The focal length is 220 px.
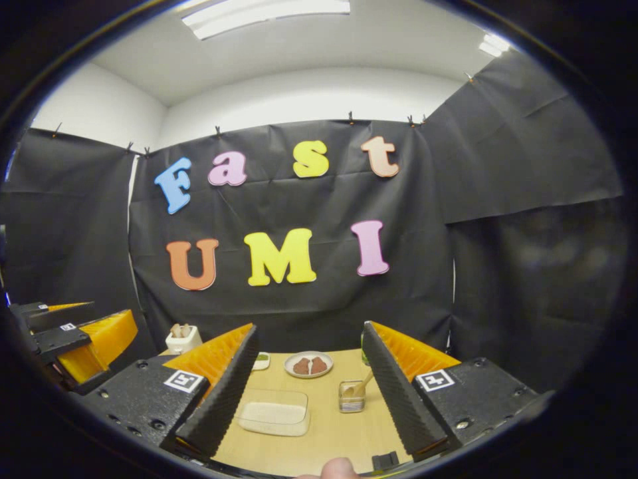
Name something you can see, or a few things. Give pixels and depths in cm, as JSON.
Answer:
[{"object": "holder", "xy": [351, 402], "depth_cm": 40.1}]

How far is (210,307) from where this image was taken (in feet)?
3.21

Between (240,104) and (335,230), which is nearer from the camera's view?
(335,230)

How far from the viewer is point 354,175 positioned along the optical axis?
113.4cm

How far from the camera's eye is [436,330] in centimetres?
96.9

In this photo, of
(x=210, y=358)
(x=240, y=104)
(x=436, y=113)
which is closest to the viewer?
(x=210, y=358)

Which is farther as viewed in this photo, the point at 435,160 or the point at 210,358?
the point at 435,160

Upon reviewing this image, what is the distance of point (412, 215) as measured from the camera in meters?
1.10

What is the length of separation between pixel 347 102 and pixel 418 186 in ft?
3.45

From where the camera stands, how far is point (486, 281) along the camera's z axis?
0.76 metres

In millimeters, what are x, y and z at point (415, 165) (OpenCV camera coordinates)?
(589, -512, 1138)

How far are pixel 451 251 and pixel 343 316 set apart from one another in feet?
2.35

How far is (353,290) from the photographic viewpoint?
103.3 centimetres

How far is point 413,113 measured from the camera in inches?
53.62

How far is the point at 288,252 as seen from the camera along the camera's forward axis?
1.07 metres

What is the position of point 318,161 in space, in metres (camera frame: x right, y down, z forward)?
(0.002, -0.505, 1.145)

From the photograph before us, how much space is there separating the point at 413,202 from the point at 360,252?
44.9 cm

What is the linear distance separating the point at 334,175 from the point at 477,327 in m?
1.20
